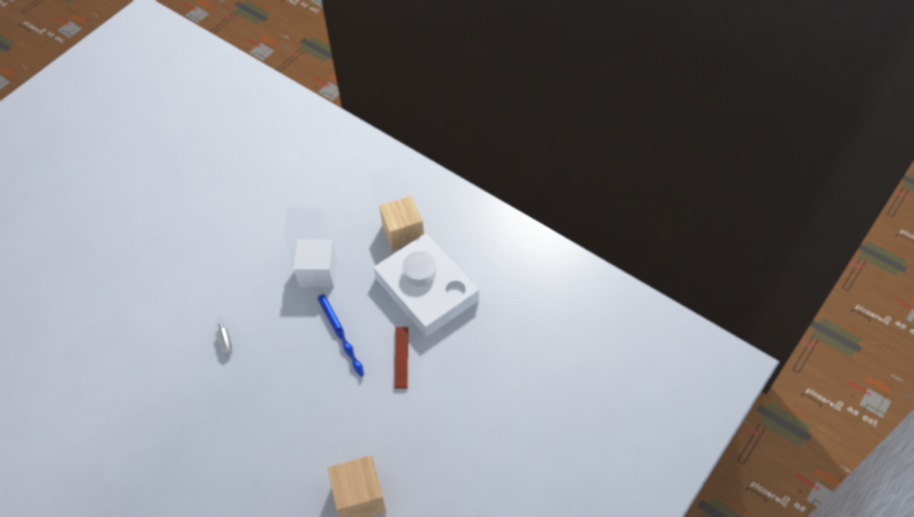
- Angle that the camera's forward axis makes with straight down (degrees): 33
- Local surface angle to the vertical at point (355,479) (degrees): 90
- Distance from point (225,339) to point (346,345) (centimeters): 13.7
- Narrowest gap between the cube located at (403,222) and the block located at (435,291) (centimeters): 0.6
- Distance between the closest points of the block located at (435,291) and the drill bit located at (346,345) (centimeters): 6.2
